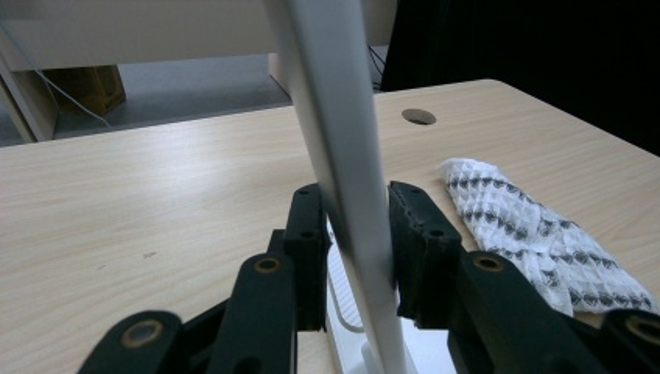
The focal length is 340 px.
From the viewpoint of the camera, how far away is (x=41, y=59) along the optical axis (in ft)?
4.050

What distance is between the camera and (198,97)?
75.70 inches

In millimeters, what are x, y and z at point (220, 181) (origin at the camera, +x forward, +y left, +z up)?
(336, 109, 6)

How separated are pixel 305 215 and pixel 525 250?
23.5 cm

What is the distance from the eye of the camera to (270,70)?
2235 millimetres

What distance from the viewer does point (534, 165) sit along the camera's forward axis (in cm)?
40.8

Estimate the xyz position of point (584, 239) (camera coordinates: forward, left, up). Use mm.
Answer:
(271, -206, -42)

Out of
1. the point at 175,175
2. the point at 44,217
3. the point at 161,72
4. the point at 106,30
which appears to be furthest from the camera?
the point at 161,72

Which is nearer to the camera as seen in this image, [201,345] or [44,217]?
[201,345]

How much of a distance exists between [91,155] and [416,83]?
149.8 centimetres

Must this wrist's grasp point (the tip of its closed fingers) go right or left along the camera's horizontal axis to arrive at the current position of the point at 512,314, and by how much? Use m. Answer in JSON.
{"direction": "right", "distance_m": 0.021}

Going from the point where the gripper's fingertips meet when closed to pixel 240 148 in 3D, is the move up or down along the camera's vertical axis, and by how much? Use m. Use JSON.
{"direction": "up", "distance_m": 0.051}

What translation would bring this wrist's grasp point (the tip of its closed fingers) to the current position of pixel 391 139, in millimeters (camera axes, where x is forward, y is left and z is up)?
(314, -68, 68)

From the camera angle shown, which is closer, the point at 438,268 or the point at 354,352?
the point at 438,268

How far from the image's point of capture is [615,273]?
9.93 inches

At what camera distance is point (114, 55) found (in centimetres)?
132.1

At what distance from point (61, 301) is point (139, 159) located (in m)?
0.166

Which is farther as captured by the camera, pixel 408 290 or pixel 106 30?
pixel 106 30

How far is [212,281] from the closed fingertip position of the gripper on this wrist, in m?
0.175

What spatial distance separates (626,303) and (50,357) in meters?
0.372

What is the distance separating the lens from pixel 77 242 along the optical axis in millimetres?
263

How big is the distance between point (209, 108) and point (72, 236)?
1686mm

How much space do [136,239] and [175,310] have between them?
0.262 feet

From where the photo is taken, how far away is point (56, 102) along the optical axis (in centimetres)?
156.2

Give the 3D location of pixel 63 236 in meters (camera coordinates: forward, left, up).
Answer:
(0.266, 0.212, -0.039)

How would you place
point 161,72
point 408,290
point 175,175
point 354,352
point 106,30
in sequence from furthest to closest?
1. point 161,72
2. point 106,30
3. point 175,175
4. point 354,352
5. point 408,290

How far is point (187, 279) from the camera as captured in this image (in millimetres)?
245
